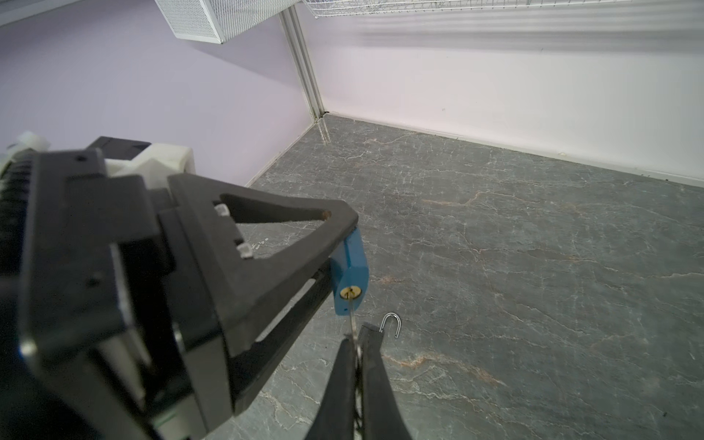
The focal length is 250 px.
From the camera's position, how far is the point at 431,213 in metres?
0.458

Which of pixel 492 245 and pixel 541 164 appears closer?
pixel 492 245

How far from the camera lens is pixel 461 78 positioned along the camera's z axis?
51.9 cm

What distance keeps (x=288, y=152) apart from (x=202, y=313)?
2.152 ft

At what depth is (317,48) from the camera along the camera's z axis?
0.668m

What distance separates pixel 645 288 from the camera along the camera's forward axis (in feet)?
1.047

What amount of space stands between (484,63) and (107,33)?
2.143 ft

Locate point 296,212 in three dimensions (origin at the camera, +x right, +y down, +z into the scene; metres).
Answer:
(-0.029, 0.000, 0.118)

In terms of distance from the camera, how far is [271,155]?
677 mm

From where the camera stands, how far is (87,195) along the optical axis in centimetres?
6.2

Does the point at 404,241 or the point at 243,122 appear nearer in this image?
the point at 404,241

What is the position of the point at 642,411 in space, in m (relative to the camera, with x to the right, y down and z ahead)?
(0.295, 0.193, 0.254)

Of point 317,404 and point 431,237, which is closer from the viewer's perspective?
point 317,404

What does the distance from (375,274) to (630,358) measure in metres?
0.312

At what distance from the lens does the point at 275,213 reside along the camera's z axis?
115 millimetres

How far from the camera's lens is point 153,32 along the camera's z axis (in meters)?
0.438

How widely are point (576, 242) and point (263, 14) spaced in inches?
24.34

